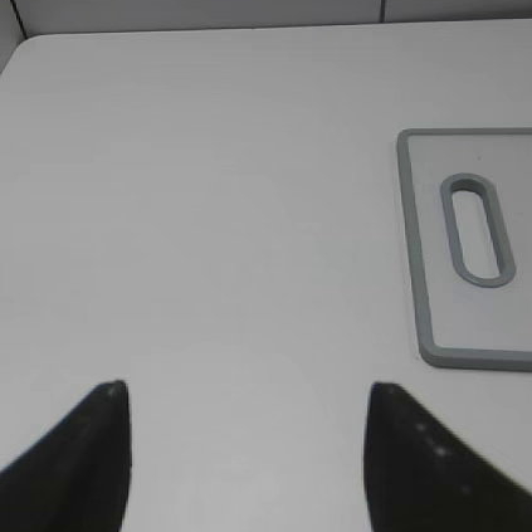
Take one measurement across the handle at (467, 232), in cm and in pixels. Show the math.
True size ≈ 4.0 cm
Opposite edges: (448, 237), (503, 224)
Apparent size = √((503 − 448)² + (237 − 224)²) = 57 px
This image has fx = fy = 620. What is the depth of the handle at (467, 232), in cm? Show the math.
Distance = focal length × true size ÷ apparent size = 620 × 4.0 ÷ 57 = 43.5 cm
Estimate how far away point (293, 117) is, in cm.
56.1
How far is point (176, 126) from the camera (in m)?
0.567
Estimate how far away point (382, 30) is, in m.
0.644
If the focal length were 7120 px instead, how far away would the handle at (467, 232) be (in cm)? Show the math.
Distance = focal length × true size ÷ apparent size = 7120 × 4.0 ÷ 57 = 499.6 cm
